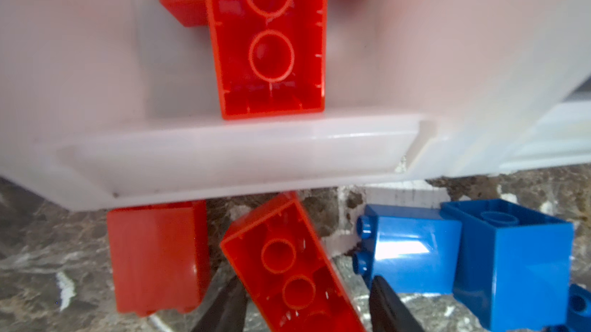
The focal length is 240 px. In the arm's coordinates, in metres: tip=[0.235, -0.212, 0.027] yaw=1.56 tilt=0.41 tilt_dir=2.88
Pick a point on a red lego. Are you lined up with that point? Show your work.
Red lego: pixel (273, 249)
Where the gripper would land: (304, 291)
Gap right in the image ≈ -0.012 m
Gap up in the image ≈ 0.018 m
Image right, in the arm's axes = (cos(yaw), sin(yaw)) = (cos(1.56), sin(1.56)) = (0.011, 1.000)
Image up, in the arm's axes = (-sin(yaw), cos(yaw)) = (-1.000, 0.011)
Move = gap right × image right + gap up × image up = -0.012 × (0.011, 1.000) + 0.018 × (-1.000, 0.011) = (-0.018, -0.012) m
Target = tip + move = (0.235, -0.212) + (-0.018, -0.012) = (0.217, -0.224) m
Distance to move = √((-0.018)² + (-0.012)²) = 0.022 m
Lined up (within 0.02 m)? 0.022 ≥ 0.02, so no
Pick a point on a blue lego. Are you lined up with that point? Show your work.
Blue lego: pixel (514, 253)
Where the gripper would land: (304, 291)
Gap right in the image ≈ 0.078 m
Gap up in the image ≈ 0.016 m
Image right, in the arm's axes = (cos(yaw), sin(yaw)) = (cos(1.56), sin(1.56)) = (0.011, 1.000)
Image up, in the arm's axes = (-sin(yaw), cos(yaw)) = (-1.000, 0.011)
Move = gap right × image right + gap up × image up = 0.078 × (0.011, 1.000) + 0.016 × (-1.000, 0.011) = (-0.015, 0.078) m
Target = tip + move = (0.235, -0.212) + (-0.015, 0.078) = (0.220, -0.134) m
Distance to move = √((-0.015)² + 0.078²) = 0.079 m
Lined up (within 0.02 m)? 0.079 ≥ 0.02, so no
